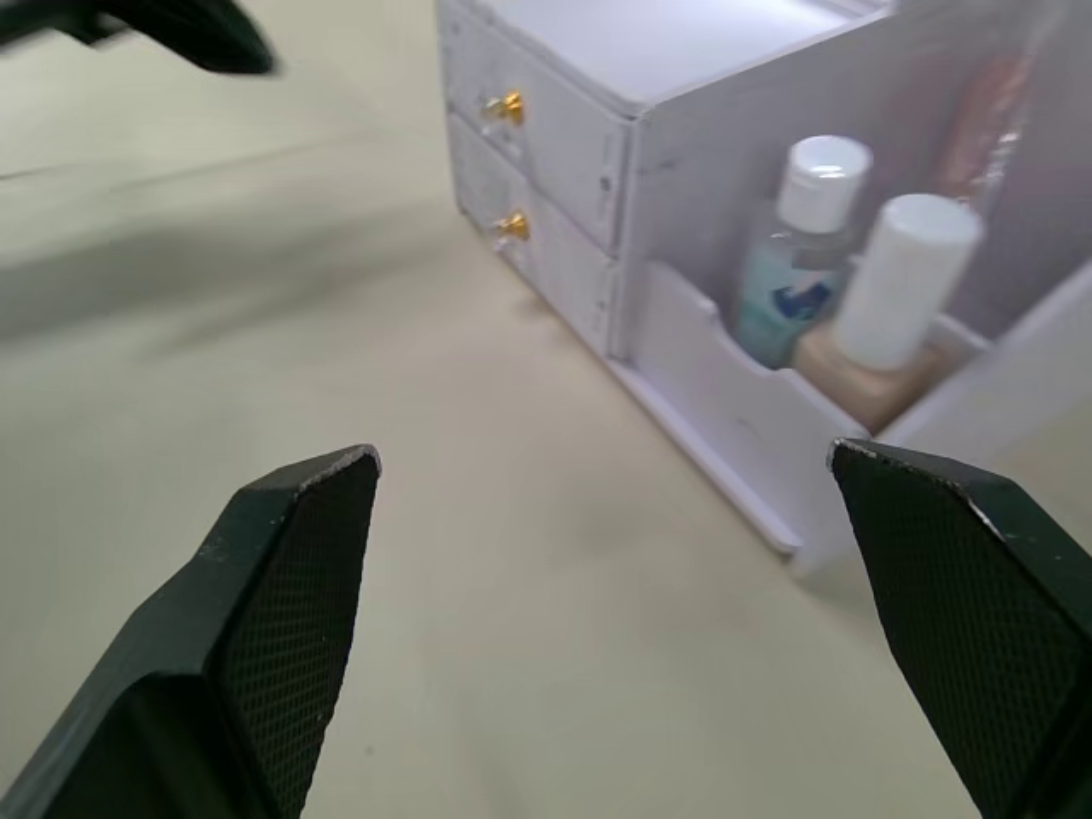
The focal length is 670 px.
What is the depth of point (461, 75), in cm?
30.0
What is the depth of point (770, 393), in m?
0.214
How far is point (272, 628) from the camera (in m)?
0.063
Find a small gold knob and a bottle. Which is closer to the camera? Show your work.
Small gold knob: at (505, 106), depth ≈ 26.6 cm
Bottle: at (802, 243), depth ≈ 20.7 cm
Comparison: 20.7 < 26.6
Closer: bottle
